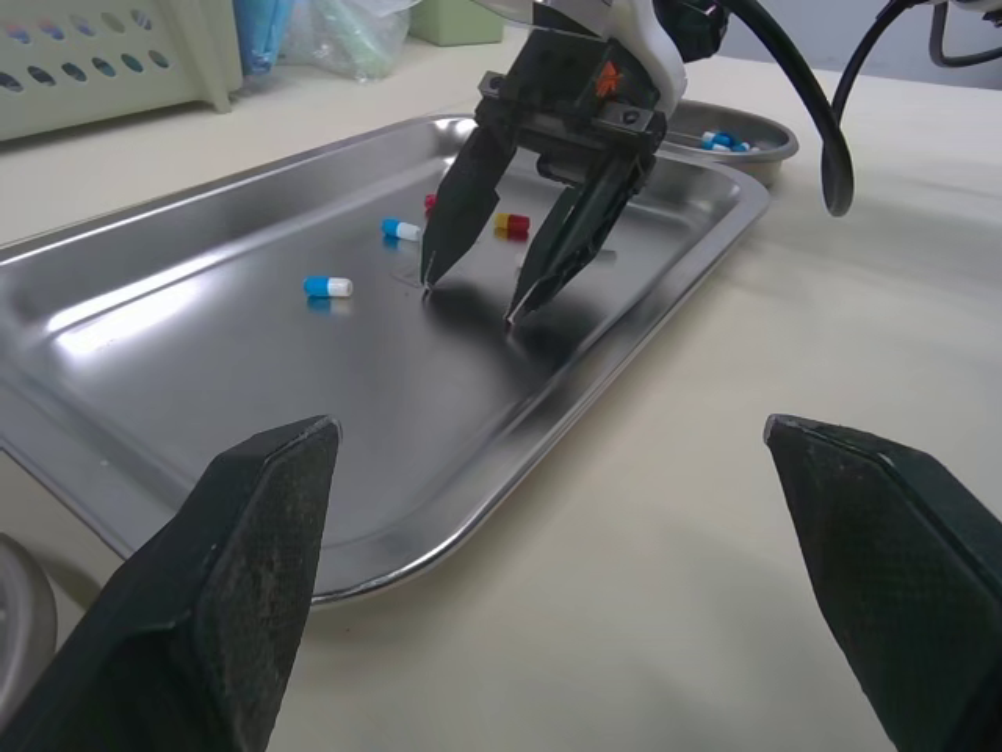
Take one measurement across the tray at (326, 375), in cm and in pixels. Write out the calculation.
Physical span ~ 22.4 cm
Edges: (29, 469), (725, 250)
Span in the image = sqrt((725 - 29)**2 + (469 - 250)**2) = 730 px
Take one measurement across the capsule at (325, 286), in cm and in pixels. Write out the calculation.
Physical span ~ 1.9 cm
Edges: (304, 286), (353, 286)
Span in the image = 353 - 304 = 49 px
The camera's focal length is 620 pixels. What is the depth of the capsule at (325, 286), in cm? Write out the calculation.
Depth = focal length * physical span / span in the image = 620 * 1.9 / 49 = 24.0 cm
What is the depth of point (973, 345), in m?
0.23
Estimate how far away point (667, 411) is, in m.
0.19
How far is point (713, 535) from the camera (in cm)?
15.5
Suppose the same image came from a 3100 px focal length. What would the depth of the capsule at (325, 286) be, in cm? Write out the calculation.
Depth = focal length * physical span / span in the image = 3100 * 1.9 / 49 = 120.2 cm
